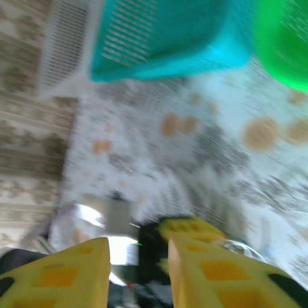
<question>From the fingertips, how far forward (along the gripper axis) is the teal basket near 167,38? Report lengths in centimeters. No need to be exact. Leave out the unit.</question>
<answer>41</answer>
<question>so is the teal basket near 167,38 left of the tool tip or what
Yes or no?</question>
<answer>no</answer>
